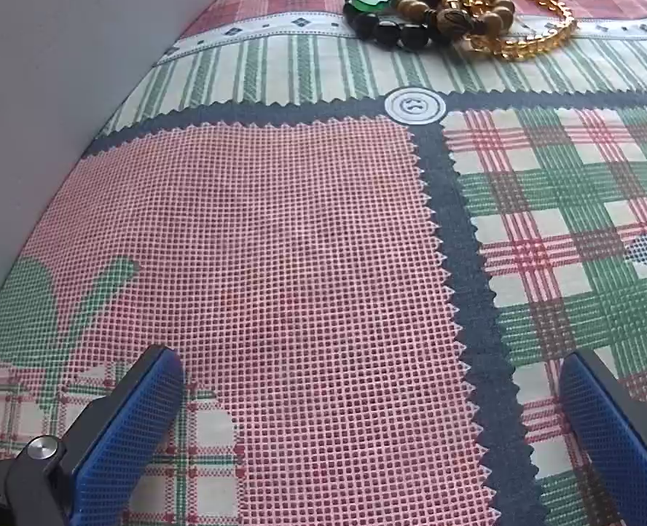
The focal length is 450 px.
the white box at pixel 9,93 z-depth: 12 centimeters.
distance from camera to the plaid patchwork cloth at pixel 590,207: 14 centimeters.
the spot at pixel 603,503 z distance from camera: 9 centimeters.
